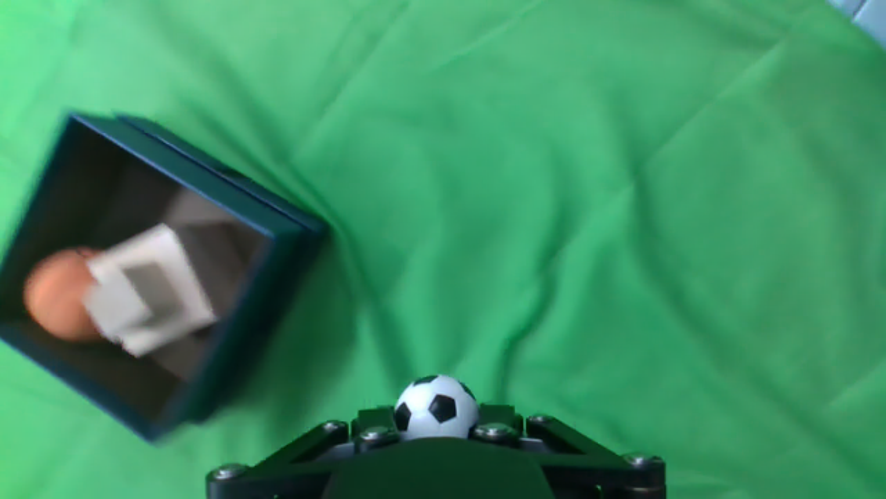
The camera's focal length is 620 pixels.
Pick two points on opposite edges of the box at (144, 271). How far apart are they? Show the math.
Actual span: about 16.1 cm
Edge pixels: (76, 388), (211, 158)
Span in pixels = sqrt((211 - 76)^2 + (388 - 158)^2) = 267 px
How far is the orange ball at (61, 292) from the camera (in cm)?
38.5
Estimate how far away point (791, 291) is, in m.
0.376
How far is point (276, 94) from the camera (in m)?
0.415
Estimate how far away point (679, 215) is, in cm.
38.2
